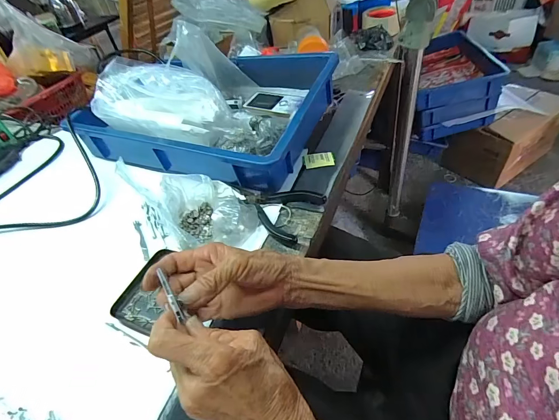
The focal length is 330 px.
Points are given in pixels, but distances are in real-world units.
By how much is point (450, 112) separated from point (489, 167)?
338 mm

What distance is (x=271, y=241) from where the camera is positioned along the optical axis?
413mm

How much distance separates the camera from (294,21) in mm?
873

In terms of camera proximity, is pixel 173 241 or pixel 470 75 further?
pixel 470 75

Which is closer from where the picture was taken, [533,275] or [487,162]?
[533,275]

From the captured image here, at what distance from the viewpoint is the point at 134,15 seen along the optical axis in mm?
1401

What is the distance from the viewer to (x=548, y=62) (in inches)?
79.59

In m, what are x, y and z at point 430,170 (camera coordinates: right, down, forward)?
(0.690, -0.180, 1.505)

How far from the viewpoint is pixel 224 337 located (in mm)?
244

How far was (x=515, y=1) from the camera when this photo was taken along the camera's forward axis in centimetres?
202.2

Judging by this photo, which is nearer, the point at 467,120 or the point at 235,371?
the point at 235,371

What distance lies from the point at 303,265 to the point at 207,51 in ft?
1.563

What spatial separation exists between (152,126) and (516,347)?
0.504 meters

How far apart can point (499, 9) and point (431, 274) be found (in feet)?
8.113

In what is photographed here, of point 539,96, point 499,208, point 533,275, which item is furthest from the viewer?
point 539,96

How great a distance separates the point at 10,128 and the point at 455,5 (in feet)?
7.906

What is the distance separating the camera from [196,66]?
61.0 centimetres

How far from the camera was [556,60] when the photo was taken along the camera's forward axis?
1991mm

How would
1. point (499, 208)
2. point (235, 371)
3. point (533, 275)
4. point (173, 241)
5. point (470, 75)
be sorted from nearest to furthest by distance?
point (235, 371) < point (533, 275) < point (173, 241) < point (499, 208) < point (470, 75)

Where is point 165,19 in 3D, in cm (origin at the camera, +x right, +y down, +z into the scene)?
(-49.7, -83.3, 144.0)

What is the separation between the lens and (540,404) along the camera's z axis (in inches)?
8.59

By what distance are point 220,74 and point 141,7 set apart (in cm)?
101.2

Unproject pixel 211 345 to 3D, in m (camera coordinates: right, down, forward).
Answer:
(-0.043, 0.087, 0.211)
